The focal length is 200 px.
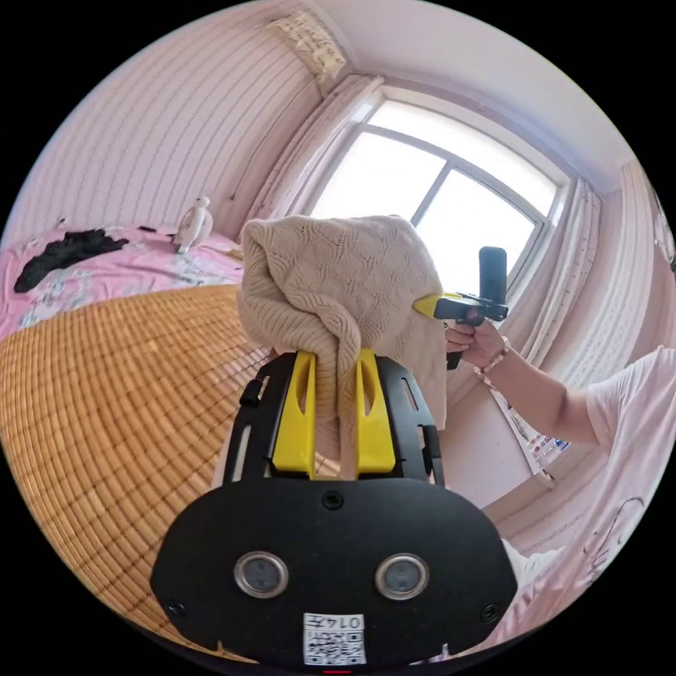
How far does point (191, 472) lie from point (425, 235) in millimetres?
2207

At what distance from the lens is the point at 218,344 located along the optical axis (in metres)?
0.55

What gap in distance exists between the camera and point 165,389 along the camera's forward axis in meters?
0.34

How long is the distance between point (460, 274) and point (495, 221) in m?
0.68

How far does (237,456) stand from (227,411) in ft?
1.36

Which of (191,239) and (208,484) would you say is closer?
(208,484)

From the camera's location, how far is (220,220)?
5.339ft

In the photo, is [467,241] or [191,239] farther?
[467,241]

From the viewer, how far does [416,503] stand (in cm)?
4.4

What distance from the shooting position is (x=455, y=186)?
4.582ft

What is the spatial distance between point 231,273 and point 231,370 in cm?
79.1

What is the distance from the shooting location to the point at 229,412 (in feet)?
1.30

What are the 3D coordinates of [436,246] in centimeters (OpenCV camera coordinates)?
(93.3, -95.4, 166.7)

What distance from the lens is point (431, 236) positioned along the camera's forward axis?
1.65 metres

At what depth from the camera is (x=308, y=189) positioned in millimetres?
1809

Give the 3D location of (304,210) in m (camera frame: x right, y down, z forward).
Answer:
(-0.413, -1.555, 1.984)

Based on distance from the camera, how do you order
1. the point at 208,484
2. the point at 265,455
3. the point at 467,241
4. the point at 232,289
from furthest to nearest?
the point at 467,241, the point at 232,289, the point at 208,484, the point at 265,455

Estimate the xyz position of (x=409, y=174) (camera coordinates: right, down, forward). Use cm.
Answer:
(70.9, -173.8, 151.8)

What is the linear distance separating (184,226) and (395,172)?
6.532 ft

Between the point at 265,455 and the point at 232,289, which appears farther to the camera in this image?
the point at 232,289

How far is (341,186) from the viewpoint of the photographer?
5.956 ft

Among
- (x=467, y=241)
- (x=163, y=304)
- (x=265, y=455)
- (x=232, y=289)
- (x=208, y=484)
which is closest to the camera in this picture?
(x=265, y=455)

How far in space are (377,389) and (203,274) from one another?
3.677ft
